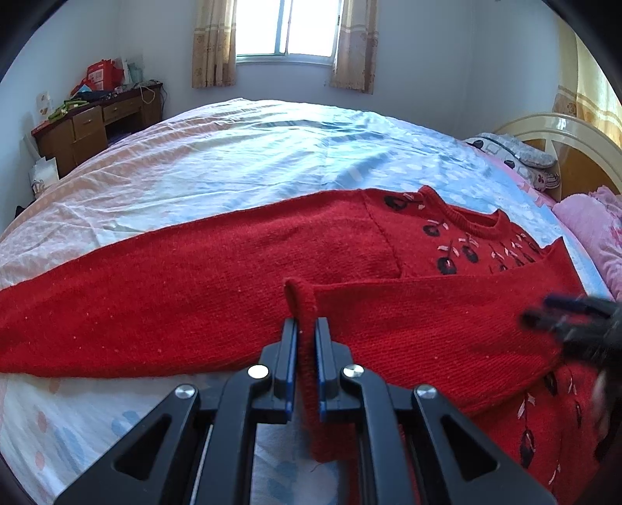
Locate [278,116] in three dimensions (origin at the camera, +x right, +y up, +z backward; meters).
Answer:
(-0.073, 0.440, -0.601)

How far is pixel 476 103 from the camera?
49.88 inches

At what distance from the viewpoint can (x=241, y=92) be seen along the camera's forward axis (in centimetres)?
158.3

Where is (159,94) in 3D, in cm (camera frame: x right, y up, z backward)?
(-129.2, 154.4, -142.2)

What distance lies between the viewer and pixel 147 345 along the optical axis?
0.107 m

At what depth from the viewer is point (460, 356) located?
116 mm

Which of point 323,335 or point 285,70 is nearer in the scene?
point 323,335

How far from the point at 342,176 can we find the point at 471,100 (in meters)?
2.233

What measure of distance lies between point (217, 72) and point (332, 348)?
2.166 m

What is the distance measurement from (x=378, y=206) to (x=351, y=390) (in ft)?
0.670

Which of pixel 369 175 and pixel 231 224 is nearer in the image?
pixel 231 224

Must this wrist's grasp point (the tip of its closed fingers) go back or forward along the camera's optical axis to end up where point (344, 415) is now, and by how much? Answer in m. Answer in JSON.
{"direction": "back", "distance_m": 0.063}

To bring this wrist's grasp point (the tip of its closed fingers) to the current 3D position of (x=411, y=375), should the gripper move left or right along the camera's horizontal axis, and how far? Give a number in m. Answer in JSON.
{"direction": "right", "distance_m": 0.057}

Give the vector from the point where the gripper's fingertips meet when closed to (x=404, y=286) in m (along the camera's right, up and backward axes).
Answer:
(0.070, 0.020, -0.023)

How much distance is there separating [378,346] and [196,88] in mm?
2331

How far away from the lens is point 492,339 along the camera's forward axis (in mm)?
126

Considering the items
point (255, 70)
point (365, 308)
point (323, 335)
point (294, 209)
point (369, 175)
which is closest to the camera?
point (323, 335)

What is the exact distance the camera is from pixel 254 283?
149 millimetres

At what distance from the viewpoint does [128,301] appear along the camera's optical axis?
12.5 cm

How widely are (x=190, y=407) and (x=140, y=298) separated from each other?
103 millimetres

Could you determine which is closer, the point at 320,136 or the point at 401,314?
the point at 401,314

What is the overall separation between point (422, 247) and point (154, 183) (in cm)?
31.9

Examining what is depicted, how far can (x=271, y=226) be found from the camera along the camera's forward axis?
19.5 centimetres

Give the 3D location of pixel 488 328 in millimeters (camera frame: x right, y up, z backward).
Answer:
(139, -47, -135)

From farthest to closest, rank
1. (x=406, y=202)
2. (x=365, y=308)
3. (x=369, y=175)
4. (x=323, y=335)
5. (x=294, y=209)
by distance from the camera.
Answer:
(x=369, y=175)
(x=406, y=202)
(x=294, y=209)
(x=365, y=308)
(x=323, y=335)

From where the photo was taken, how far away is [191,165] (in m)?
0.295

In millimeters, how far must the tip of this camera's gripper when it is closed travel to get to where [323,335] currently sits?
29
